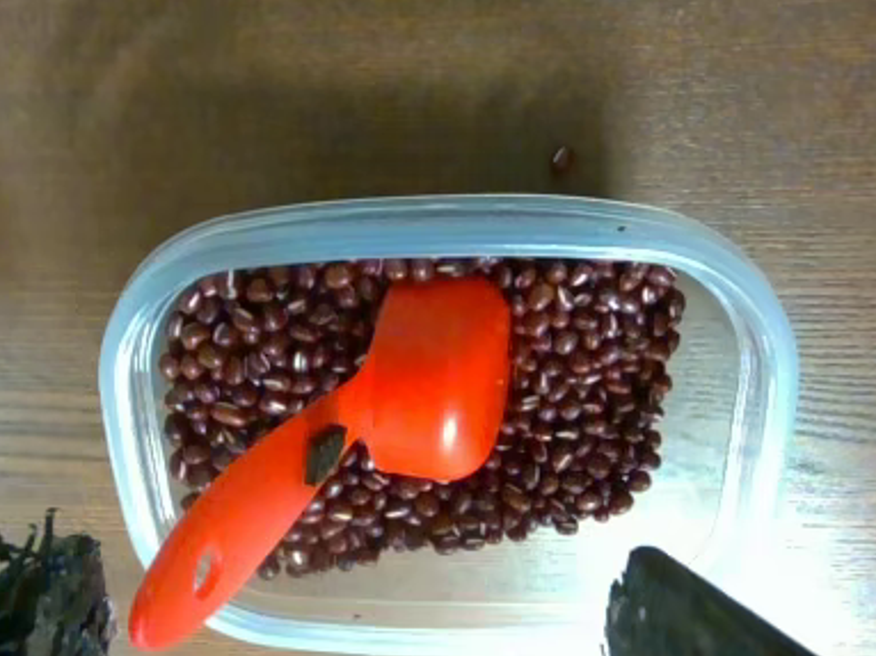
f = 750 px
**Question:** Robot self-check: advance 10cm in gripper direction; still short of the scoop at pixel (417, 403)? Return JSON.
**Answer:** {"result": false}

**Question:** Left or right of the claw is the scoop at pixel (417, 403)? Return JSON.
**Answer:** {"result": "right"}

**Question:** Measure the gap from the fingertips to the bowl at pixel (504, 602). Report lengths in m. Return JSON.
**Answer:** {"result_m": 0.122}

